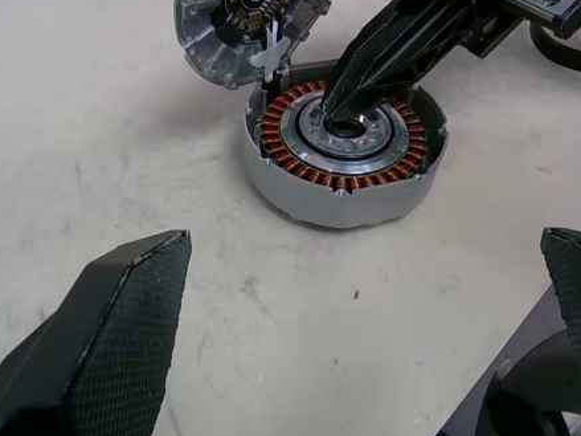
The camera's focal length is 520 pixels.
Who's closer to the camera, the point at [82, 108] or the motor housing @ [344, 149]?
the motor housing @ [344, 149]
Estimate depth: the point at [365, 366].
19.1 centimetres
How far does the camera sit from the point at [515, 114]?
28.5 centimetres
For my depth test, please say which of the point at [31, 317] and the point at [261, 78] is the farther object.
the point at [261, 78]
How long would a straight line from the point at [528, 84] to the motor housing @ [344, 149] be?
15.1 centimetres
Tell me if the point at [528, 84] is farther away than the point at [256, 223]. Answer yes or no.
yes
